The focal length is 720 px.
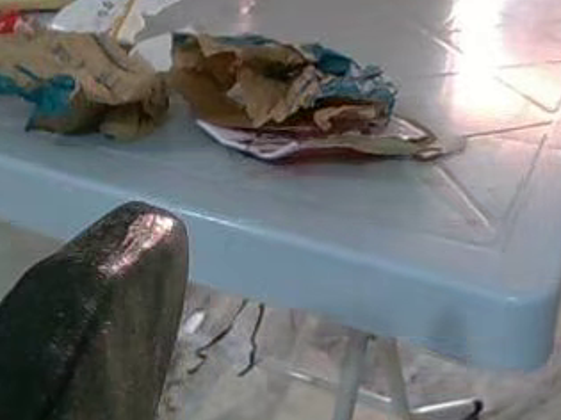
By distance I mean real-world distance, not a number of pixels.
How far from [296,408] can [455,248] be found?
955 millimetres

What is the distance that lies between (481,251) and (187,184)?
14.4 centimetres

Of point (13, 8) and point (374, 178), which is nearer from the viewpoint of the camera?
point (374, 178)

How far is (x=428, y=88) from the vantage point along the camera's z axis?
50.3 cm

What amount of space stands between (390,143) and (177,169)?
11.2 cm

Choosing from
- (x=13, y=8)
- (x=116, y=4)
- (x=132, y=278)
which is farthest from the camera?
(x=13, y=8)

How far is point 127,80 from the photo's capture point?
39.2 cm

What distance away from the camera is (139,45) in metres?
0.497

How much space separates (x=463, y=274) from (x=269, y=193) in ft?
0.344

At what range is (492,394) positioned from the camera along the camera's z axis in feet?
4.001

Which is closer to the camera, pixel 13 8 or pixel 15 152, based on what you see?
pixel 15 152

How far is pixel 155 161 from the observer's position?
38.3 centimetres

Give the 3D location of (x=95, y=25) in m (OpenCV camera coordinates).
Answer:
(-0.129, -0.130, 0.522)

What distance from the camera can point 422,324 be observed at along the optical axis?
11.46 inches

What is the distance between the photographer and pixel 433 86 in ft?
1.651

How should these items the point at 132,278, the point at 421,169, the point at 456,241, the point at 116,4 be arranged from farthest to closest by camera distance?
the point at 116,4, the point at 421,169, the point at 456,241, the point at 132,278

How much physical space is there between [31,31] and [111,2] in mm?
107

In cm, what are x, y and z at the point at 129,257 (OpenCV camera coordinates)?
(-1.7, 0.5, 8.5)

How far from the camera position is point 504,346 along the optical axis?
27.8 centimetres

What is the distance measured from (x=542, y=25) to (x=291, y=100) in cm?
39.9

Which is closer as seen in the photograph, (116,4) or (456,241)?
(456,241)

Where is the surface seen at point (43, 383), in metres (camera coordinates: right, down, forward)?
(-0.019, 0.014, 0.063)

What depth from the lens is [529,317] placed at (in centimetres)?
27.3
